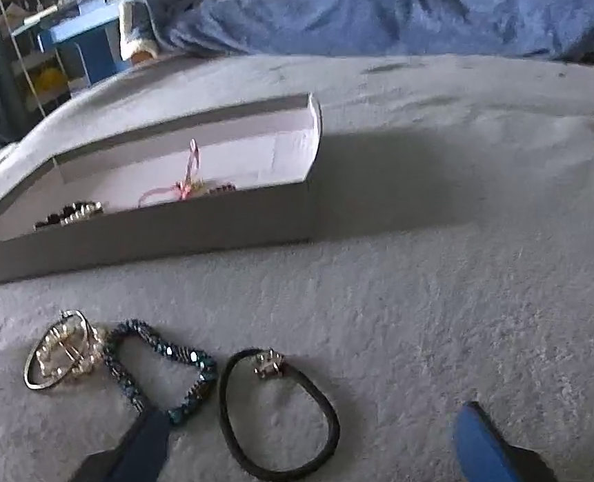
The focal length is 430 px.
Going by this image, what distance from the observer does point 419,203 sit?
255mm

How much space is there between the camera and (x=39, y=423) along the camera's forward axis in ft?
0.497

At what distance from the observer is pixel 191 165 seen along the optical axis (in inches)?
14.41

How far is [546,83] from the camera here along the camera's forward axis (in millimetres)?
514

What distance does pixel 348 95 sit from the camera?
50.4 centimetres

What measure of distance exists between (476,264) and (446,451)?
4.11 inches

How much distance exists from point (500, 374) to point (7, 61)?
243.4 centimetres

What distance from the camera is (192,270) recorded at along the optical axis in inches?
9.14

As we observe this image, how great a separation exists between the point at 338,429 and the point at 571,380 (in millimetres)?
91

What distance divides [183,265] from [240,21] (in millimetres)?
941

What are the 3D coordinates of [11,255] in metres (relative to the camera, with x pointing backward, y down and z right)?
(-0.251, 0.003, -0.201)

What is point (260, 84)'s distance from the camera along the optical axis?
634 mm

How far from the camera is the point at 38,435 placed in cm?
14.6

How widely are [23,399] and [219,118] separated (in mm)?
300

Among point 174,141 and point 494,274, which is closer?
point 494,274

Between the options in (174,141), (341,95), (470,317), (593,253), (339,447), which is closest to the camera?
(339,447)

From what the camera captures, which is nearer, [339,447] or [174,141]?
[339,447]

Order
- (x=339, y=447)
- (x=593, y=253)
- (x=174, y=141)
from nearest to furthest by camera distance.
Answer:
(x=339, y=447)
(x=593, y=253)
(x=174, y=141)

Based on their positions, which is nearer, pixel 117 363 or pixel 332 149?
pixel 117 363

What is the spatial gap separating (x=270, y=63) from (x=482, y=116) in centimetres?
56.3

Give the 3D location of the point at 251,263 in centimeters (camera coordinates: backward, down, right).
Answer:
(-22.9, 1.2, -2.5)

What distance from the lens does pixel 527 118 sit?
38.2 centimetres

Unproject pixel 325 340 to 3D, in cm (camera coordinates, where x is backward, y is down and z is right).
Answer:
(-17.2, 4.1, 1.2)
